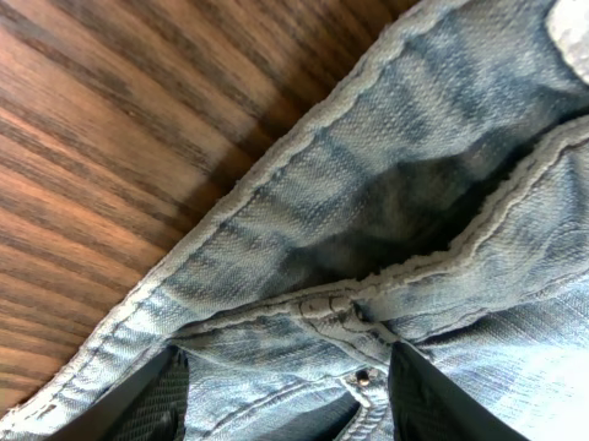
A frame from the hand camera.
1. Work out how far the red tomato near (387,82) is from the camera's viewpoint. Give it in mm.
I can't tell, because I don't see any red tomato.
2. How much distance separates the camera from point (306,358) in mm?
Close to 101 mm.
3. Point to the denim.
(412,210)
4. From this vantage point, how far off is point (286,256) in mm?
Maybe 80 mm.
